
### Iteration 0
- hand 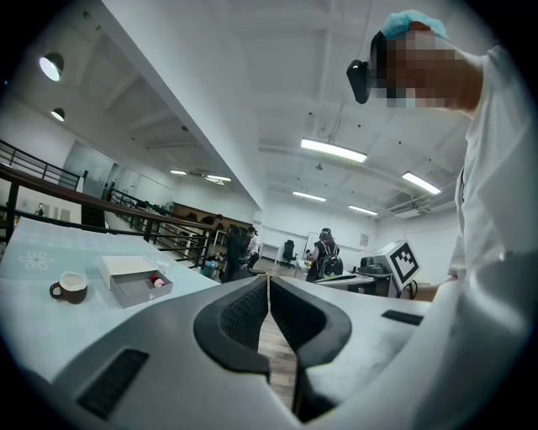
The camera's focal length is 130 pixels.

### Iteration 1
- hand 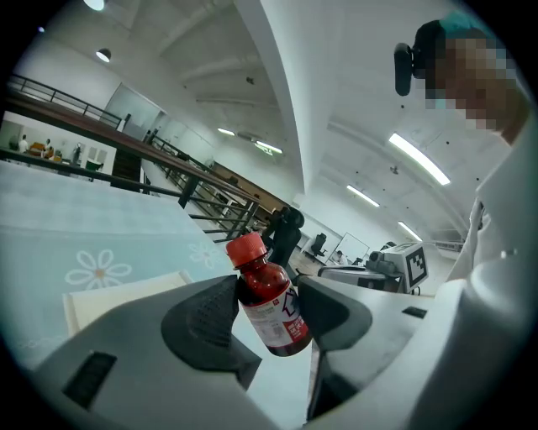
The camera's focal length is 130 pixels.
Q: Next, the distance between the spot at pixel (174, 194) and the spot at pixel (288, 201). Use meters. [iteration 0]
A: 6.23 m
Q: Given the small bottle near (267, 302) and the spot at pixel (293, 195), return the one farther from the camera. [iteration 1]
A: the spot at pixel (293, 195)
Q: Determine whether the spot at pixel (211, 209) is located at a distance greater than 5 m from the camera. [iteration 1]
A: nope
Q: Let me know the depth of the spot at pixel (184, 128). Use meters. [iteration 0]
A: 2.27 m
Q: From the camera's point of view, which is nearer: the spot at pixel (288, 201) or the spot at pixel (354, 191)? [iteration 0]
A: the spot at pixel (354, 191)
